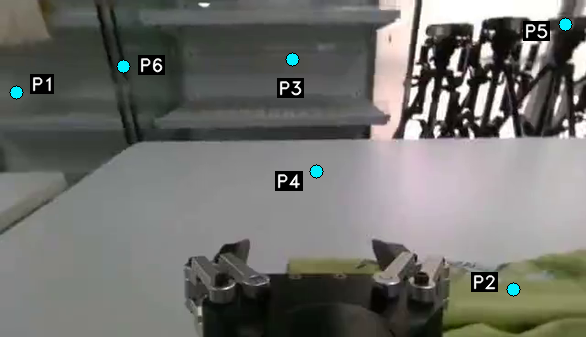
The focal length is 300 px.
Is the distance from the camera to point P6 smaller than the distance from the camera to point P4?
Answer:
no
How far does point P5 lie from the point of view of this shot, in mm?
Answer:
around 1233 millimeters
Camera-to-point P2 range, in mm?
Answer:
around 282 millimeters
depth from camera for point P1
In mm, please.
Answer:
around 1417 millimeters
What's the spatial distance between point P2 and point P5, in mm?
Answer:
around 1494 millimeters
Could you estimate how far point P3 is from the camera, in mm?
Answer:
around 1408 millimeters
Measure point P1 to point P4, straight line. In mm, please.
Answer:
around 1650 millimeters
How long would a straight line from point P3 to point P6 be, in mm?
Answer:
around 723 millimeters
